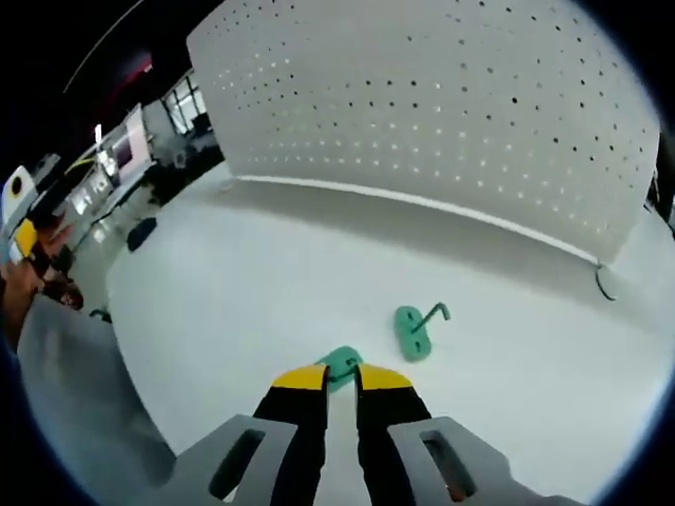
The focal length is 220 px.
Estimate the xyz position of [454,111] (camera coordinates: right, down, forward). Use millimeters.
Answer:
(111, -149, 164)

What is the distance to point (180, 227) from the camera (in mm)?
349

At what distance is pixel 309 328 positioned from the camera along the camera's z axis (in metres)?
0.179

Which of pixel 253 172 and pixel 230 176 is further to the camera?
pixel 230 176

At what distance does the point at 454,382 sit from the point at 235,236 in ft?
0.991

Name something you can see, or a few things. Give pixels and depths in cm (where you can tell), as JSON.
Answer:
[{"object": "green hook assembly", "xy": [413, 329], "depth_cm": 15.5}, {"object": "white perforated mounting plate", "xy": [443, 116], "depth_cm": 17.4}, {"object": "dark cable", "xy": [601, 283]}]

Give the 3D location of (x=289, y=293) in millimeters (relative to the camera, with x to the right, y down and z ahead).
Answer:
(-49, 31, 207)

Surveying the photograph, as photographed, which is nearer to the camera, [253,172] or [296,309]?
[296,309]

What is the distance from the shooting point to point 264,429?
0.050 m

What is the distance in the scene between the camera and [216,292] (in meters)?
0.221

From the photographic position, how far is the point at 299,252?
24.2 centimetres

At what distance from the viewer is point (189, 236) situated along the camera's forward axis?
0.315 m

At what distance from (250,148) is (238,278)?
0.841 feet

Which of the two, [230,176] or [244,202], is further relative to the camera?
[230,176]

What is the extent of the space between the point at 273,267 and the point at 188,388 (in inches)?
6.22

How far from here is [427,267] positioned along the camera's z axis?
202 millimetres

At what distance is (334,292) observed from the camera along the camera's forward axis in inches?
7.88

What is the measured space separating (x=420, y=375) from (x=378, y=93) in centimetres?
26.8
